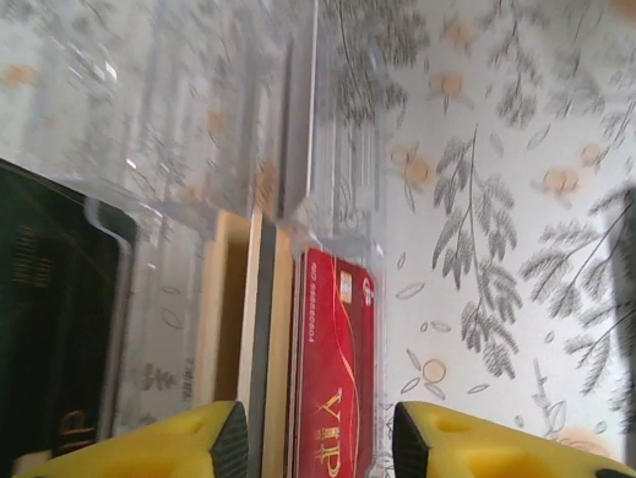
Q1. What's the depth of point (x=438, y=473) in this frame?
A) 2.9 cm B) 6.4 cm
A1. B

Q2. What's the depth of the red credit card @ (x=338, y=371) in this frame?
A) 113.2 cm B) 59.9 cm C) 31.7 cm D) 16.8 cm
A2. D

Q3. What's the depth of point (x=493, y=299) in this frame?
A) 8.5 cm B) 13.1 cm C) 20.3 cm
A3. C

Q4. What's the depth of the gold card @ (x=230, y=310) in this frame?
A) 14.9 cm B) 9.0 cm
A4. A

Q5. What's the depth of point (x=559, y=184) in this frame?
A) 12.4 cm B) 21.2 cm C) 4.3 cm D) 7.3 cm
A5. B

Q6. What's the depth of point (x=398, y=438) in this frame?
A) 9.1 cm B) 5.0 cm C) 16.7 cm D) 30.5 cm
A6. A

